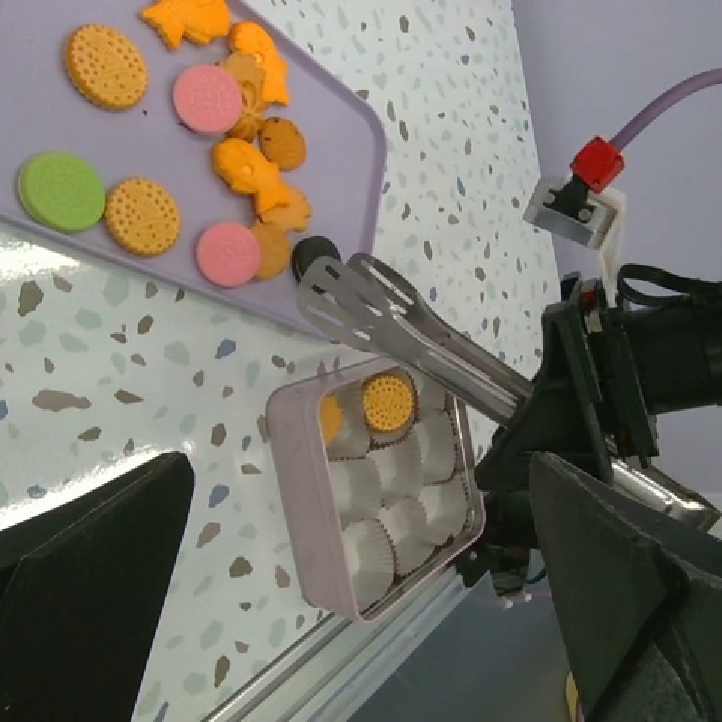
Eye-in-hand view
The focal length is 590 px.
- I want a half-size crop that includes the part of the lilac tray at pixel x=17, y=109. Which half do I discard, right or left?
- right
- If the orange cookie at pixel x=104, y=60 switched sides relative to the gripper, would it end up on the camera's right?
- yes
